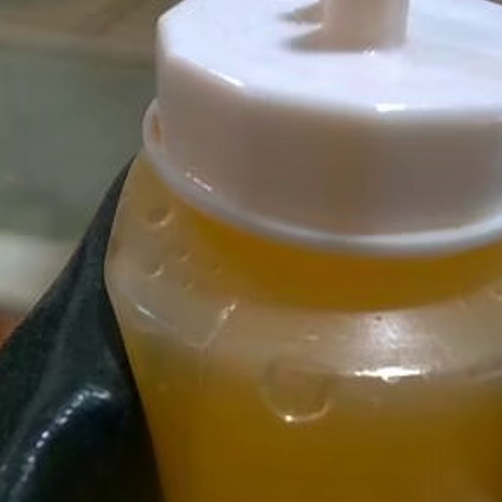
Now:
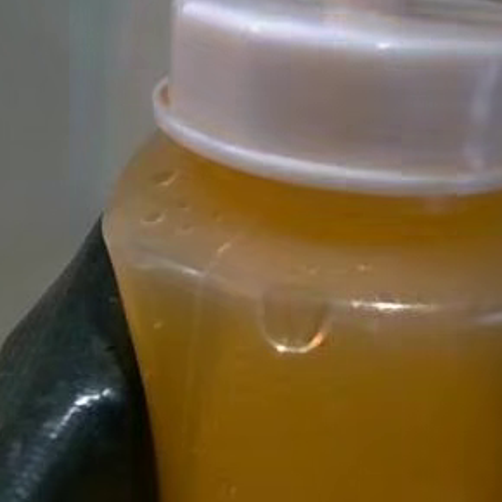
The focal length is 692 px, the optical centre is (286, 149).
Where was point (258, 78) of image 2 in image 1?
moved
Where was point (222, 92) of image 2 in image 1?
moved
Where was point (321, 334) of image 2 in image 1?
moved
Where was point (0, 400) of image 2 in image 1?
on the gripper
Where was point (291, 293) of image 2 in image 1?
moved
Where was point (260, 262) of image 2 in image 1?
moved
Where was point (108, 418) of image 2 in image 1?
on the gripper
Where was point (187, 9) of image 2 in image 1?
on the gripper
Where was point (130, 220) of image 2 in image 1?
on the gripper
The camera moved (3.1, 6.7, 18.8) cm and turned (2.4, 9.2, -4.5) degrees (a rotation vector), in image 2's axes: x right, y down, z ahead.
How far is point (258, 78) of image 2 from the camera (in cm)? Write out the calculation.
Match in image 1: it moved, so can't triangulate
Depth by eye ≈ 5.6 cm
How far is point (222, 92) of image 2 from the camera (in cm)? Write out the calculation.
Match in image 1: it moved, so can't triangulate
Depth by eye ≈ 5.8 cm
